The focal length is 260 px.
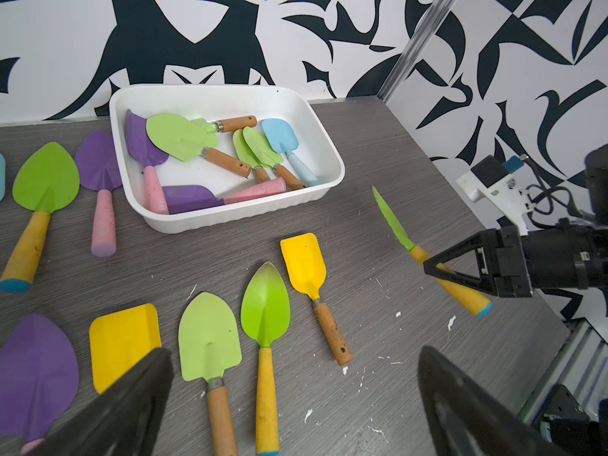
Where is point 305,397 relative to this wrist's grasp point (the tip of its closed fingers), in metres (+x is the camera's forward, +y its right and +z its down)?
(0.244, 0.006, 0.160)

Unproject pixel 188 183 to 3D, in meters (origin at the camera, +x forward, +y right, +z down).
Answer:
(0.416, -0.195, -0.071)

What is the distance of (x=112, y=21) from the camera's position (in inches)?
14.15

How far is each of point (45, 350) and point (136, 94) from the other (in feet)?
1.16

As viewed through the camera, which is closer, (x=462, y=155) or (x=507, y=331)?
(x=507, y=331)

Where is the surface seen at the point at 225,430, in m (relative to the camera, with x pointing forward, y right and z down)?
(0.271, -0.084, 0.200)

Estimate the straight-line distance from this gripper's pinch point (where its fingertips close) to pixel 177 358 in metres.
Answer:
0.28

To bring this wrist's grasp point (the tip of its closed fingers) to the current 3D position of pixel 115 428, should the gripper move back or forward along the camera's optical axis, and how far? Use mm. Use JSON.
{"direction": "back", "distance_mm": 30}

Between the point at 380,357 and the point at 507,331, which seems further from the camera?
the point at 507,331

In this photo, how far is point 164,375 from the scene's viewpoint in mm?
92

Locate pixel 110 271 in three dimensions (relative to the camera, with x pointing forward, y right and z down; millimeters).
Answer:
(320, -254, 54)

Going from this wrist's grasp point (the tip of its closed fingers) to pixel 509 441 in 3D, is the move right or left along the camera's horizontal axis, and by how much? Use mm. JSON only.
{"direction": "right", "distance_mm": 52}

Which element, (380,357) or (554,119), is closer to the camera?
(380,357)

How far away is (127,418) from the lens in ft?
0.24

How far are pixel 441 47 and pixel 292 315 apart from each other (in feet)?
2.46

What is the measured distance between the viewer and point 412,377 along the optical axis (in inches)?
16.03

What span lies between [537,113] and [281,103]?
0.56 m

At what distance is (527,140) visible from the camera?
0.60m

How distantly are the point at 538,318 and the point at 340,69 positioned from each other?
70.6 cm

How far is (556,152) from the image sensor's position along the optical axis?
571 millimetres

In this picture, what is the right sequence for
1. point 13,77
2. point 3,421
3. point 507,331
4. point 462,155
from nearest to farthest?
point 3,421
point 13,77
point 507,331
point 462,155

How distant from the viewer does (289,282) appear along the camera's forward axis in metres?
0.41

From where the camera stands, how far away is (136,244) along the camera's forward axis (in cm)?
34.8

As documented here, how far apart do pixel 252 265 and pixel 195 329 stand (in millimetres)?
116

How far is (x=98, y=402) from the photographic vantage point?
6.5 centimetres

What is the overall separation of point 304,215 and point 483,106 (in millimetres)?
539

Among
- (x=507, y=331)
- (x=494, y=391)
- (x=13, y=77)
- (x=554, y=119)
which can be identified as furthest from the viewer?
(x=554, y=119)
